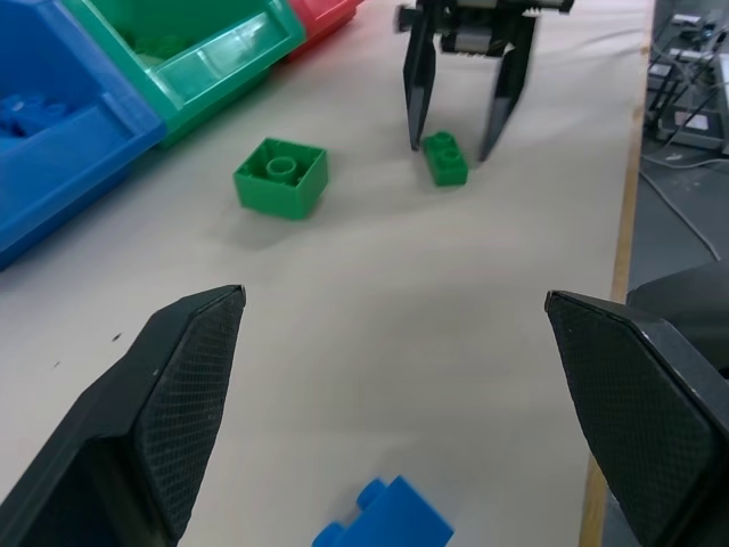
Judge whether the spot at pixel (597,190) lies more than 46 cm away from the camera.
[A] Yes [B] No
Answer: B
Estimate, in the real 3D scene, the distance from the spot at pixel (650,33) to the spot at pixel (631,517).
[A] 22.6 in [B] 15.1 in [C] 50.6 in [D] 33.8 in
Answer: B
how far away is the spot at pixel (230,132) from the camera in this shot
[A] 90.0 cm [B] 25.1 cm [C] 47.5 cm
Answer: B
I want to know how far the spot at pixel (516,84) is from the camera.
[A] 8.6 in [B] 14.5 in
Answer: A
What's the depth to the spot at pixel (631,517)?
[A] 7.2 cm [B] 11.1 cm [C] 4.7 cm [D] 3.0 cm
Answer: A
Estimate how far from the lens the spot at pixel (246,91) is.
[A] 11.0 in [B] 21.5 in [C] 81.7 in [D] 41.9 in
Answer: A
